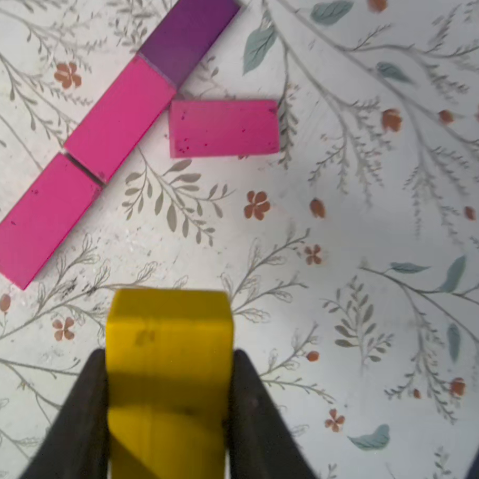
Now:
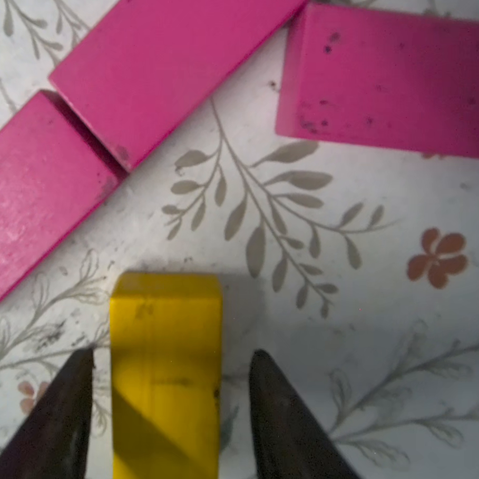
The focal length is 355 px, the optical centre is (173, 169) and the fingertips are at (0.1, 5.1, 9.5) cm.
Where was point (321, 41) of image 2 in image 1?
[179, 115]
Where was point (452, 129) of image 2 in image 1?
[241, 144]
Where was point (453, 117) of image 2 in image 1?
[239, 138]
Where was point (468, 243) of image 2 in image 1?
[268, 195]
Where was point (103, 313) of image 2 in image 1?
[96, 268]
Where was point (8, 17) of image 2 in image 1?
[32, 121]
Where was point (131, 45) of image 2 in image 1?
[100, 127]
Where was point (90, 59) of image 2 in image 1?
[81, 135]
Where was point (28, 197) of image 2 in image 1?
[58, 204]
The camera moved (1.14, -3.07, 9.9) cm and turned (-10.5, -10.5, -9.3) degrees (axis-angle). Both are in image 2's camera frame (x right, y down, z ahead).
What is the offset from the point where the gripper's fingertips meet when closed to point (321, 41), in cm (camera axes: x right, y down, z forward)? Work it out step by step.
Match in image 1: (179, 115)
Lens distortion: small
Corrected for the turn = (179, 115) rotated by (10.5, 10.5, 9.3) degrees = (262, 51)
Parallax in x = 262 − 321 = -59 px
Pixels from centre = 262 − 173 = 89 px
Depth = (focal length × move right − pixels from centre × move ahead) / parallax = (355 × 1.14 − 89 × 9.9) / (-59) = (404.7 − 881.1) / (-59) = -476.4 / (-59) = 8.1 cm
Right of the camera ≈ 3.4 cm
Down from the camera ≈ -2.7 cm
From the fingertips = (right, down, depth) − fingertips = (3.4, -2.7, 8.1) − (0.1, 5.1, 9.5) = (3.3, -7.8, -1.4) cm
Between the fingers? no
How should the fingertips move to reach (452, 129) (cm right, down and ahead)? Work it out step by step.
Match in image 1: (241, 144)
Lens distortion: small
Corrected for the turn = (241, 144) rotated by (10.5, 10.5, 9.3) degrees = (324, 92)
Parallax in x = 324 − 452 = -128 px
Pixels from centre = 324 − 173 = 151 px
Depth = (focal length × move right − pixels from centre × move ahead) / parallax = (355 × 1.14 − 151 × 9.9) / (-128) = (404.7 − 1494.9) / (-128) = -1090.2 / (-128) = 8.5 cm
Right of the camera = (x − centre x) × depth / focal length = (452 − 173) × 8.5 / 355 = 6.7 cm
Down from the camera = (y − centre y) × depth / focal length = (129 − 169) × 8.5 / 355 = -1.0 cm
From the fingertips = (right, down, depth) − fingertips = (6.7, -1.0, 8.5) − (0.1, 5.1, 9.5) = (6.6, -6.1, -1.0) cm
Between the fingers? no
